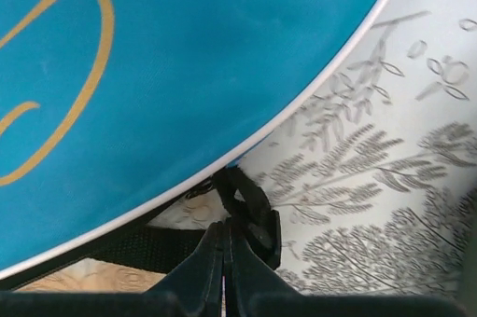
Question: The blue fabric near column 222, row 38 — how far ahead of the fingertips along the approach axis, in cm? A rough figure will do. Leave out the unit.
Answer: 3

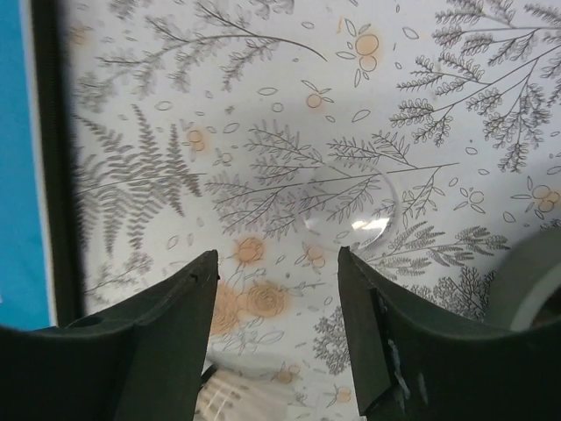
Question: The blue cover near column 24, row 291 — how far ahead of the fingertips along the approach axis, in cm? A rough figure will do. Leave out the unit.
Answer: 3

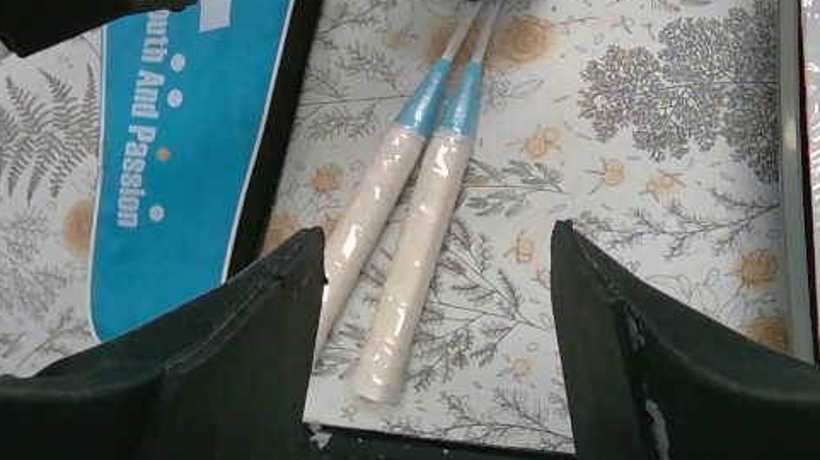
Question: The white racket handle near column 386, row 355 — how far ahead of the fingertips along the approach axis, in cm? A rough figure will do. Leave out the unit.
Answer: 8

